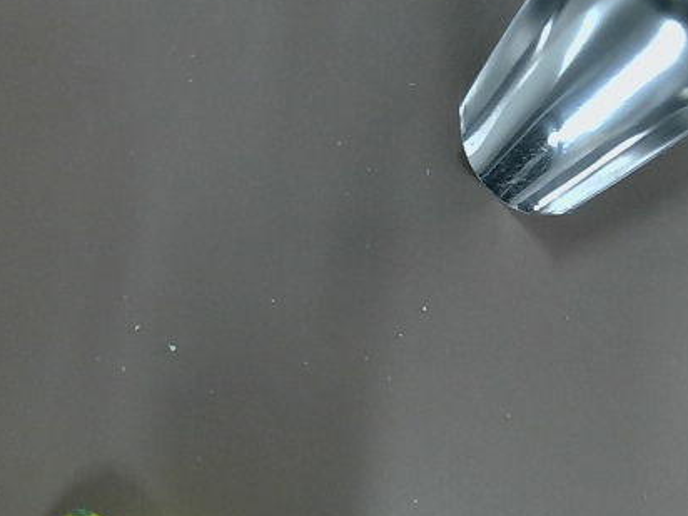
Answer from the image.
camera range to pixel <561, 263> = 34.5 cm
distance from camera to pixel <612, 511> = 33.1 cm
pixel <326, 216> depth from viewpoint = 36.4 cm
